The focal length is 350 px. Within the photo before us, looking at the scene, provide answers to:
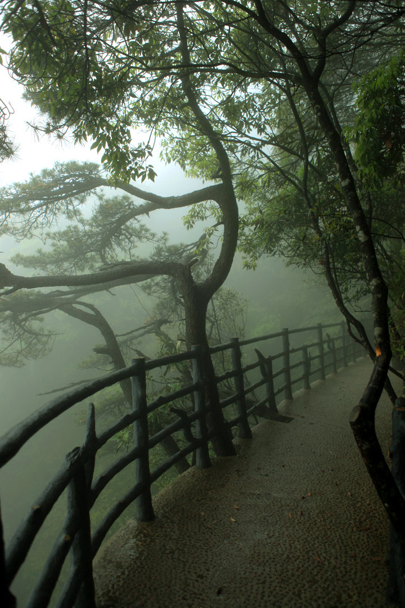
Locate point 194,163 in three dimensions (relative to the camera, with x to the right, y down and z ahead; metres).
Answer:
(-0.15, -2.71, 6.83)

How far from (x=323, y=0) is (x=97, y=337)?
32830 mm

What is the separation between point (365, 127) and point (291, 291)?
2990 cm

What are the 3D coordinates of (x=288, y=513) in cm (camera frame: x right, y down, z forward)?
(63, 155, 261)

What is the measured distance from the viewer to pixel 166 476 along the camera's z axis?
32.0 feet

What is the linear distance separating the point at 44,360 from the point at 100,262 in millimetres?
27139

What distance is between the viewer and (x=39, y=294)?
814 cm

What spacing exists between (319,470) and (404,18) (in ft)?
21.9

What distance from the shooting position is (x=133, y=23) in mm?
3547

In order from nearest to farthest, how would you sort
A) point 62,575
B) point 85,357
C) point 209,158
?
point 209,158, point 62,575, point 85,357

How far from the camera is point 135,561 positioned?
2.12 metres

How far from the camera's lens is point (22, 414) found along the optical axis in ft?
101

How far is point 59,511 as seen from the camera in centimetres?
1902

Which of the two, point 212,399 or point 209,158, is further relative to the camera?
point 209,158

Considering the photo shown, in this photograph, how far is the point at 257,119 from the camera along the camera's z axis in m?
5.61

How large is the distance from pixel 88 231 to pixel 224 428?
21.7ft

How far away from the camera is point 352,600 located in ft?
5.86

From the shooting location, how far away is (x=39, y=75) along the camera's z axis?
3.43 metres

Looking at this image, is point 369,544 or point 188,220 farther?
point 188,220

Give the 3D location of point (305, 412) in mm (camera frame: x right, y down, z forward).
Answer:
(1586, 1663, 5426)

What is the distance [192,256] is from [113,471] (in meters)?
6.47

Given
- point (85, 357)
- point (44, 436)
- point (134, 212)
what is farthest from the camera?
point (85, 357)

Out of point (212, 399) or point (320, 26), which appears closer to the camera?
point (320, 26)
